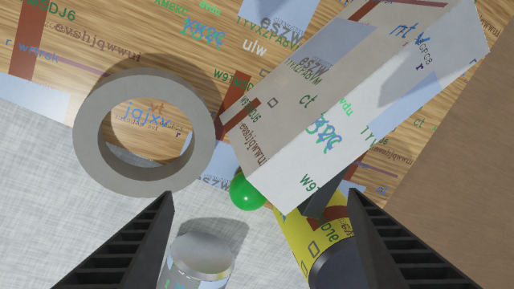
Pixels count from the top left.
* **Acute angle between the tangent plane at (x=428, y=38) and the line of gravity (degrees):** 90
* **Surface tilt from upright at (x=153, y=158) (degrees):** 88
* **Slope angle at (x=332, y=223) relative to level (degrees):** 90
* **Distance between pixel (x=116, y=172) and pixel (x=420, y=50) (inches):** 9.5
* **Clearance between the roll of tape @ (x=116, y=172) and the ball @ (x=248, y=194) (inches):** 1.3
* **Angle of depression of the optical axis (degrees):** 60
